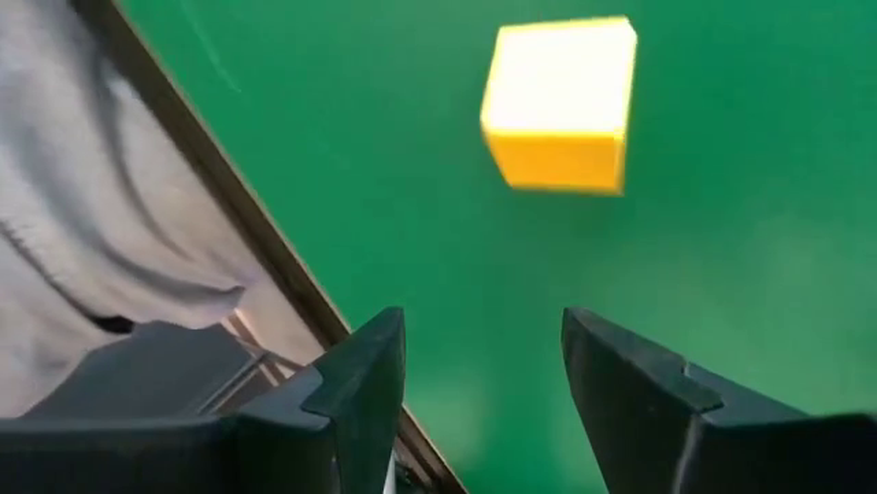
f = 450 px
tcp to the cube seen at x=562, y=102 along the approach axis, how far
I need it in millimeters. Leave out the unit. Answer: 18
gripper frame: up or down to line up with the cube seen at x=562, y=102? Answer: up
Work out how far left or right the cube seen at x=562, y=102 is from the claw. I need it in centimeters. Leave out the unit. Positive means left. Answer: -1.7
